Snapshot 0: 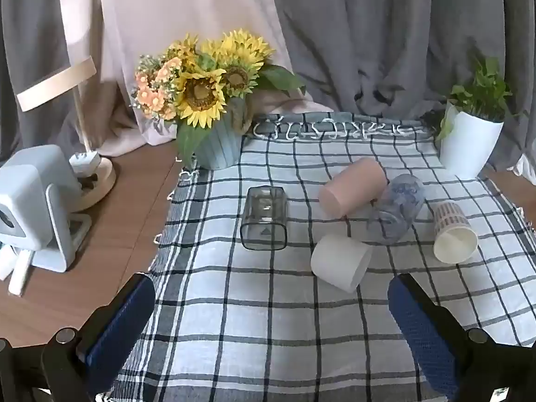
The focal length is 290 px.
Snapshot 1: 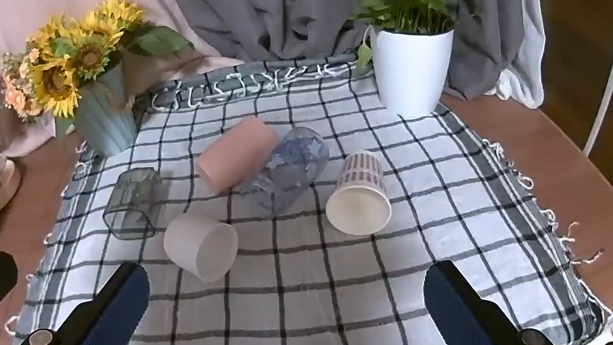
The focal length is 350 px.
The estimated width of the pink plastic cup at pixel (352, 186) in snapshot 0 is 6.8 centimeters.
